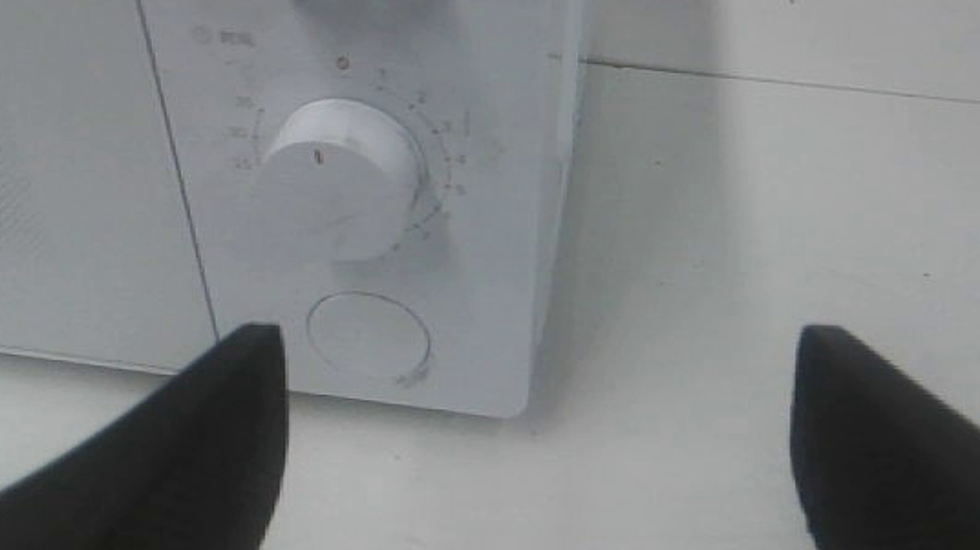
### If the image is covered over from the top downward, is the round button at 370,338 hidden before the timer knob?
no

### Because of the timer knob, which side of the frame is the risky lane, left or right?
left

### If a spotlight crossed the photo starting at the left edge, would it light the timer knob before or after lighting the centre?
before

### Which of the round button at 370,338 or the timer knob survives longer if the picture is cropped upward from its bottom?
the timer knob

